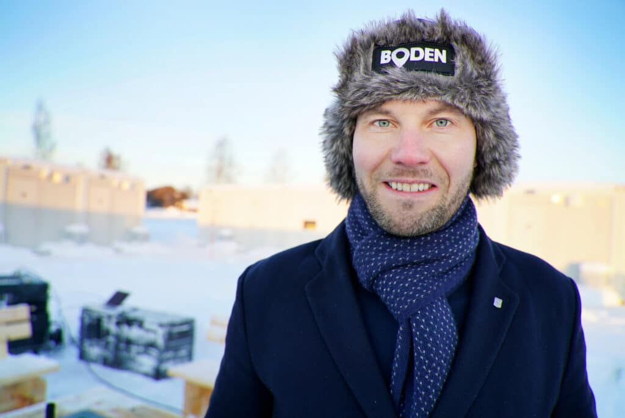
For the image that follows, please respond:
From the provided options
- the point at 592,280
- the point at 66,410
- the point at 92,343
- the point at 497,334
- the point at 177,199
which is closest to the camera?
the point at 497,334

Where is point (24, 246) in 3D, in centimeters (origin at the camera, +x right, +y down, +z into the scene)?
(-1072, 140, 1505)

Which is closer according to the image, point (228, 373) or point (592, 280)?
point (228, 373)

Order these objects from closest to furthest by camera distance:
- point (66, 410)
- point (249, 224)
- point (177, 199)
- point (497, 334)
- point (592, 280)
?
point (497, 334), point (66, 410), point (592, 280), point (249, 224), point (177, 199)

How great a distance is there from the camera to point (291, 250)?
1.70 metres

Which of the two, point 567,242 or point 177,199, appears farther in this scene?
point 177,199

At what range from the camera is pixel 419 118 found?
1.36m

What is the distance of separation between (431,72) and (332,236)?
707mm

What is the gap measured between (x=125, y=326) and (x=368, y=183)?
4.45m

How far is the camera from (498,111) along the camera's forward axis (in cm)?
150

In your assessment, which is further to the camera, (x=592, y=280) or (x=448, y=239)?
(x=592, y=280)

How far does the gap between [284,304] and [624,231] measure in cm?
1119

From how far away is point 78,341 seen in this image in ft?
17.6

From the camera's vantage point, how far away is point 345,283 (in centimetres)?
140

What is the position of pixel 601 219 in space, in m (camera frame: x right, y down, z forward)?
(7.10, 0.25, 9.92)

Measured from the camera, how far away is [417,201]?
132 centimetres

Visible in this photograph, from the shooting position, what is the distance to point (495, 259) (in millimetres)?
1520

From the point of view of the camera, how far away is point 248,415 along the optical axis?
1.40m

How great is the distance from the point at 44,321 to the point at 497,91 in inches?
227

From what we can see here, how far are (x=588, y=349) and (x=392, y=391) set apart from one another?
544 cm

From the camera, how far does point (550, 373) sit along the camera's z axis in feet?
4.29

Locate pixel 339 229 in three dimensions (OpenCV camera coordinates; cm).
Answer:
(11, 8, 162)

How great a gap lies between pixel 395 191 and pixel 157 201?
53597mm
